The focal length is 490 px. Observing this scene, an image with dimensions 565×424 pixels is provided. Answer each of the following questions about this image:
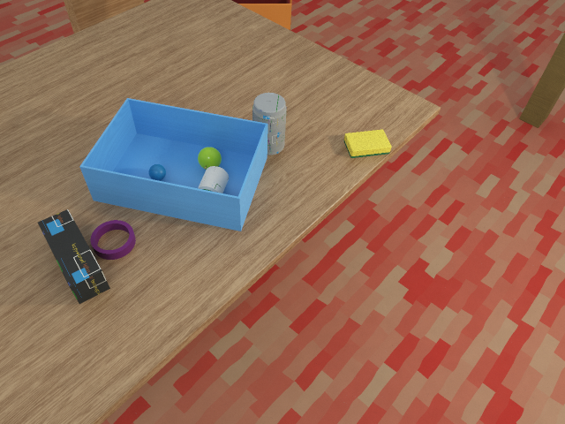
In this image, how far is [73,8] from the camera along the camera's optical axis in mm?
2321

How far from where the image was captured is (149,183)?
111.2cm

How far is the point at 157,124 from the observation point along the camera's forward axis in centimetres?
132.9

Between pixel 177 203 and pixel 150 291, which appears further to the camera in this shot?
pixel 177 203

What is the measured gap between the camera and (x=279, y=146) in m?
1.323

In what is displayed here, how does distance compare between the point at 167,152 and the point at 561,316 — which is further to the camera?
the point at 561,316

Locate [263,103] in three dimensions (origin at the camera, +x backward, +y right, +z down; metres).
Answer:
(-1.243, -0.048, -0.274)

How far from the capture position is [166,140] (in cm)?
135.7

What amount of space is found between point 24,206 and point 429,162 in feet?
6.094

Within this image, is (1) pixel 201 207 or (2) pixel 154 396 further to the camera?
(2) pixel 154 396

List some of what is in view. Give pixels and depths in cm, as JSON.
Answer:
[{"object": "ball", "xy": [157, 172], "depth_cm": 123.1}, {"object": "box", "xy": [73, 256], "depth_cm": 102.5}, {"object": "sponge", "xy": [367, 143], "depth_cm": 134.7}]

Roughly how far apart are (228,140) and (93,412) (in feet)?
2.376

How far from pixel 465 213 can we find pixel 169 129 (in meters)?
1.476

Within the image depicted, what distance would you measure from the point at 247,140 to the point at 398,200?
45.98 inches

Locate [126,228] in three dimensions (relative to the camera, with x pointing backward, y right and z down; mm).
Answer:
(-1141, -363, 38)

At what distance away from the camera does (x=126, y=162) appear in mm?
1300

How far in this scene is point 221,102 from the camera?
4.851 ft

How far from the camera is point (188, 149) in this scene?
1339mm
